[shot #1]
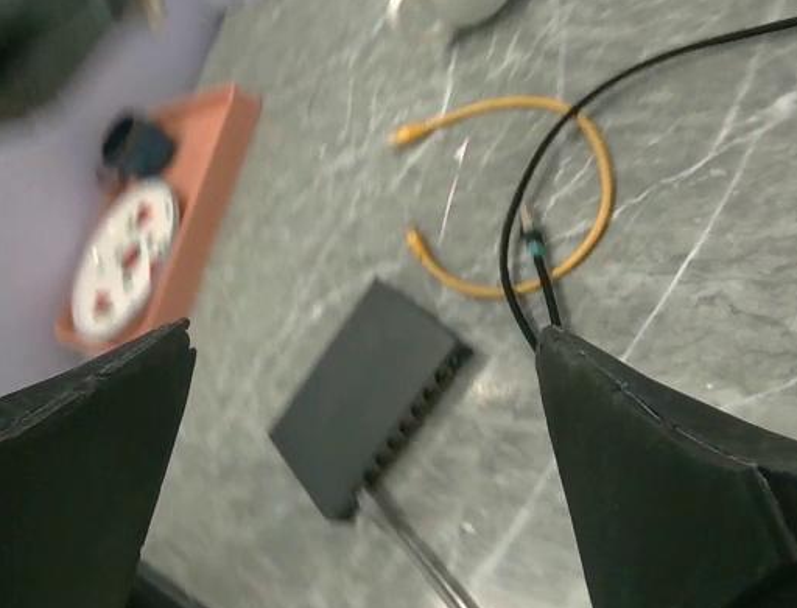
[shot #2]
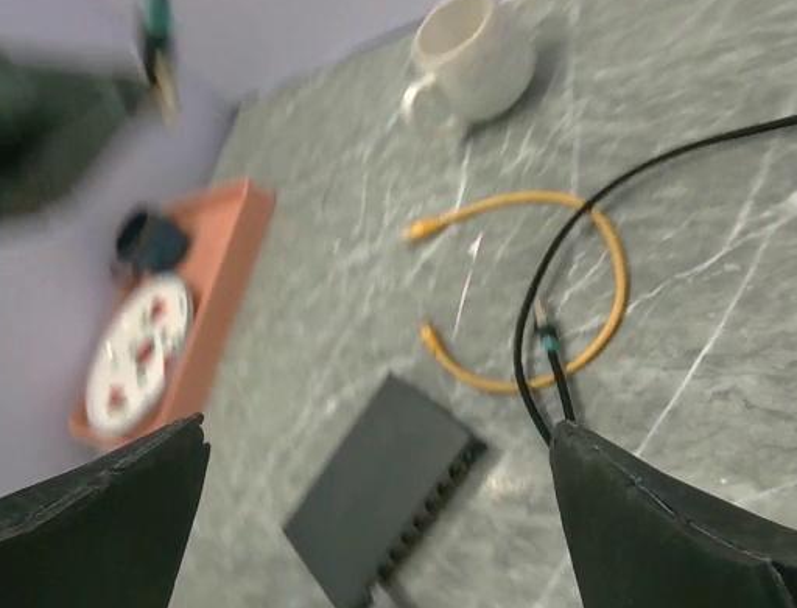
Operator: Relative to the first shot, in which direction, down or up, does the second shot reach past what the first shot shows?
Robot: up
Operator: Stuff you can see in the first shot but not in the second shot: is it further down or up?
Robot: down
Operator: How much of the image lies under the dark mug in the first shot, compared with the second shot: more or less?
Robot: more
